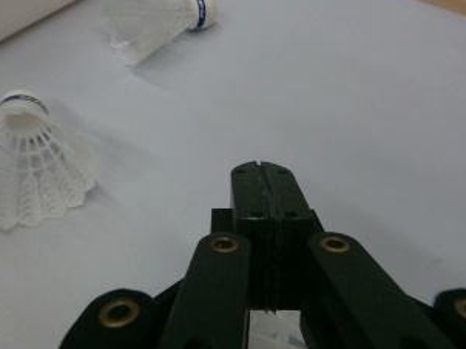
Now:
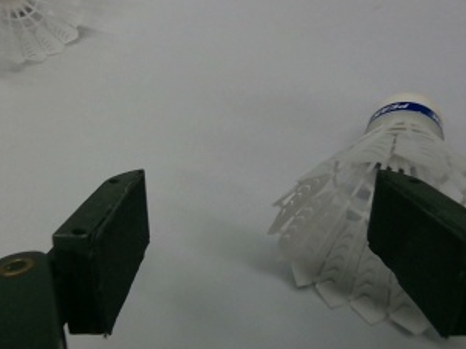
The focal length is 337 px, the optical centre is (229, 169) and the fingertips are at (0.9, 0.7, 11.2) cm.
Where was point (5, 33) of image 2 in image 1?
[5, 179]
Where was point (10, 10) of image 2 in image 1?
[21, 138]
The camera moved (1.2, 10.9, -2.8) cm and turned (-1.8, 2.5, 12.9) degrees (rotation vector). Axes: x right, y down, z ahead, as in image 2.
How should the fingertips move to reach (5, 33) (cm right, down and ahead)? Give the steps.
In image 1: (5, 179)
Lens distortion: small
Without the rotation = (5, 179) rotated by (1.8, -2.5, -12.9) degrees = (-9, 221)
Shift in y = 221 - 33 = 188 px
Pixels from centre = 221 - 169 = 52 px
Depth = (focal length · move down - pixels from centre · move ahead) / shift = (337 · 10.9 - 52 · (-2.8)) / 188 = (3673.3 - (-145.6)) / 188 = 3818.9 / 188 = 20.3 cm
Right of the camera ≈ -13.7 cm
Down from the camera ≈ -8.3 cm
Offset = (right, down, depth) - fingertips = (-13.7, -8.3, 20.3) - (0.9, 0.7, 11.2) = (-14.6, -9.0, 9.1) cm
Would the fingertips close on that exact spot? no
